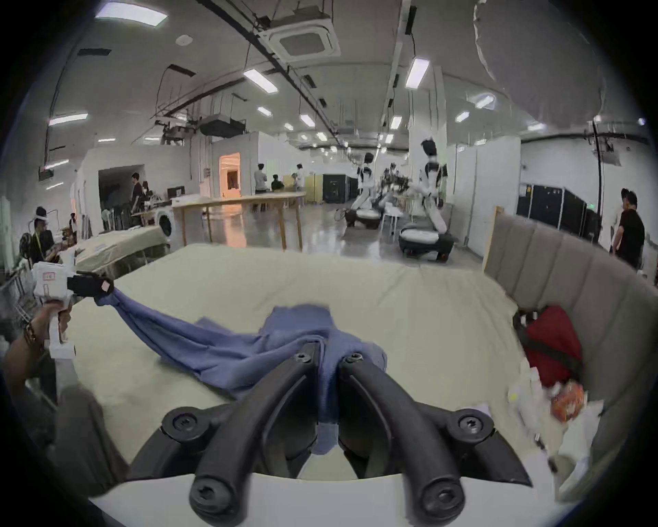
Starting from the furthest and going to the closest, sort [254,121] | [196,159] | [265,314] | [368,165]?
[254,121] > [196,159] > [368,165] > [265,314]

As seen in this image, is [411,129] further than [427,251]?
Yes

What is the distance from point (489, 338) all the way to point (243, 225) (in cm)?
496.0

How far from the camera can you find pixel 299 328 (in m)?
0.493

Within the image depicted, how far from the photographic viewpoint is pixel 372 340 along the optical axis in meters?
0.470

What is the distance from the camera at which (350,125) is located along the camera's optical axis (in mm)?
7196

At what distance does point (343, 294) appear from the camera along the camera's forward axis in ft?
2.263

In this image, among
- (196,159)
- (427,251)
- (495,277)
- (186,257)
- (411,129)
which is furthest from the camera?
(196,159)

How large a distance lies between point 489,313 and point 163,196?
849.1cm

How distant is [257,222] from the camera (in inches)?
188.64

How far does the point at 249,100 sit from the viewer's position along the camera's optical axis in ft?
19.067

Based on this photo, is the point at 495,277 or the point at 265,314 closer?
the point at 265,314

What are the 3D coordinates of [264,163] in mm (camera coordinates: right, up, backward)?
(-2458, 3802, -6504)

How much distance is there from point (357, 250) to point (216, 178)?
7181mm

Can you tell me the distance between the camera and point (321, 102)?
22.152 ft

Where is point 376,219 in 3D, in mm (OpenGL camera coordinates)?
(912, 865, -3639)

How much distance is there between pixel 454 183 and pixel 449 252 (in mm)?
2027

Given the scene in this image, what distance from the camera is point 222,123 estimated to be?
474.1cm

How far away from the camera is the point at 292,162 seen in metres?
7.557

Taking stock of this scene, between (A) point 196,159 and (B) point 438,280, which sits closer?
(B) point 438,280

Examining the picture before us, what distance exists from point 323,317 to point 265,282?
333mm

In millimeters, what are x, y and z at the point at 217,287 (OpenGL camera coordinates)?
(-451, -95, -700)

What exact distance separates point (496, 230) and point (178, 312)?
1430mm
